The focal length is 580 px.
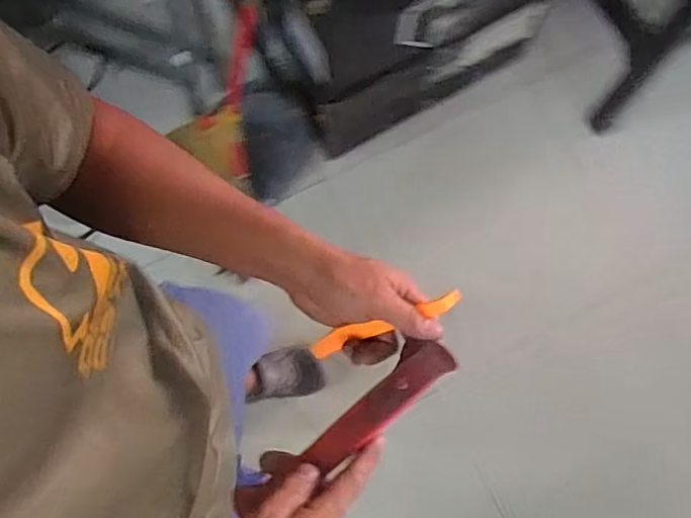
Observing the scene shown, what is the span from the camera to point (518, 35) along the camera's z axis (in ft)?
4.690

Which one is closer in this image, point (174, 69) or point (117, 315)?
point (117, 315)

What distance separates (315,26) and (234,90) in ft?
1.521

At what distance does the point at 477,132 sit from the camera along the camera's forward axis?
1499 millimetres

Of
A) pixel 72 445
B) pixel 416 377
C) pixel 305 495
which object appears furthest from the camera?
pixel 416 377

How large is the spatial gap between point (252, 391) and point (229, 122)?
0.633 metres

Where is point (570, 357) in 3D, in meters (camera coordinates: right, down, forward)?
(0.542, 0.238, 1.399)

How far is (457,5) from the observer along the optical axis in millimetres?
1125

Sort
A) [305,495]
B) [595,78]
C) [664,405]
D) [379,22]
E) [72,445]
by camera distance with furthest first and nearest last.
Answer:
1. [595,78]
2. [664,405]
3. [379,22]
4. [305,495]
5. [72,445]

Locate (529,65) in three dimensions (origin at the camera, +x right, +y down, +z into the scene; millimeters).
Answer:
(482, -507, 1516)

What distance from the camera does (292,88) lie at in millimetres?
1506

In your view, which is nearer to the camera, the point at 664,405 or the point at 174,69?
the point at 664,405

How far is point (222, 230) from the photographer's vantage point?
0.454 m

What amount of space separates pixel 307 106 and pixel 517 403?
0.922 m

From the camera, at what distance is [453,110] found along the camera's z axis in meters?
1.566

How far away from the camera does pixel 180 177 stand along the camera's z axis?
451mm

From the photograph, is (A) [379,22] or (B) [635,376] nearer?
(A) [379,22]

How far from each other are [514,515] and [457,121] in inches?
39.10

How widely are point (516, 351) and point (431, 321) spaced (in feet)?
3.460

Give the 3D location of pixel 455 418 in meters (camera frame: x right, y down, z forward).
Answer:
(0.275, 0.397, 1.444)

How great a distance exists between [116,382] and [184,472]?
0.097 metres

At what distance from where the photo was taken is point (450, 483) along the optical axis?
1.415 meters

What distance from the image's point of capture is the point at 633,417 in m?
1.354
